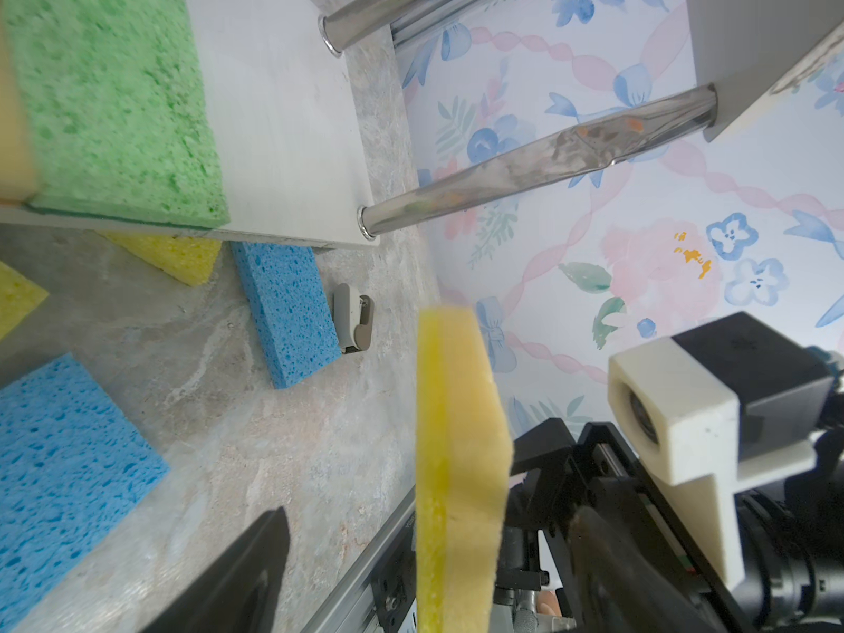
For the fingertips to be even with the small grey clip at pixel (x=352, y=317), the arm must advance 261 millimeters.
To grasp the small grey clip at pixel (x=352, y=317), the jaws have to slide left.
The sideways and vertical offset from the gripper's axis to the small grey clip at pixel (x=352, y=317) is 79 millimeters to the left and 71 millimeters down.
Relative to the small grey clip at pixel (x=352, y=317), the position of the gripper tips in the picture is lower.
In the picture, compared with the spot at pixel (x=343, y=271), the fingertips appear lower.
